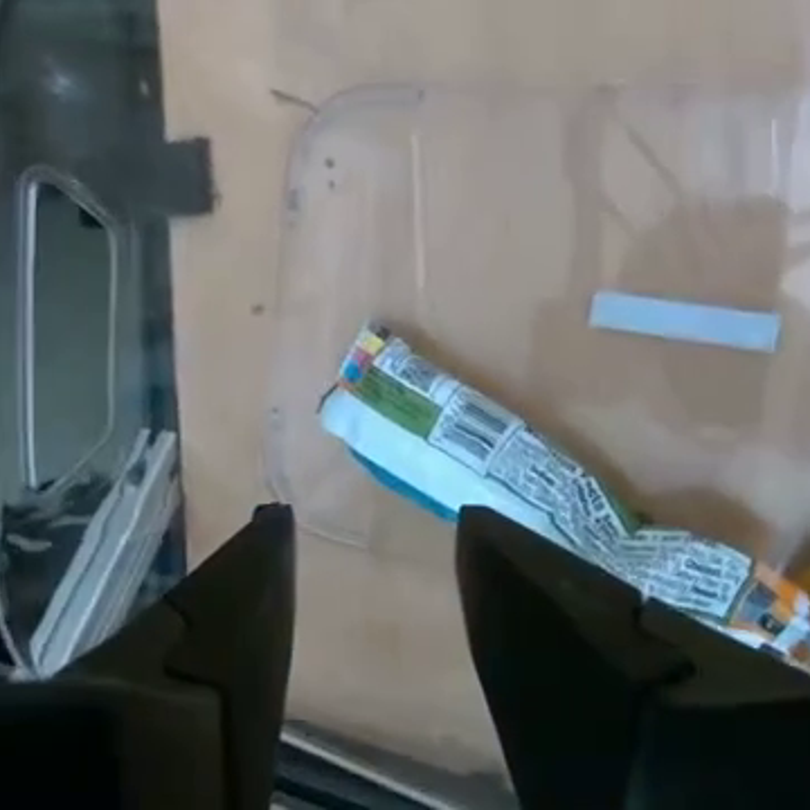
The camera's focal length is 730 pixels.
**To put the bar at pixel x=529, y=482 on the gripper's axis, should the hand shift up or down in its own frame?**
down

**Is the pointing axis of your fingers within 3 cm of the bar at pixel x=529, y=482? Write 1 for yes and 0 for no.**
0

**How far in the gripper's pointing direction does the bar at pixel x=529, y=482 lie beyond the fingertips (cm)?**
8.6

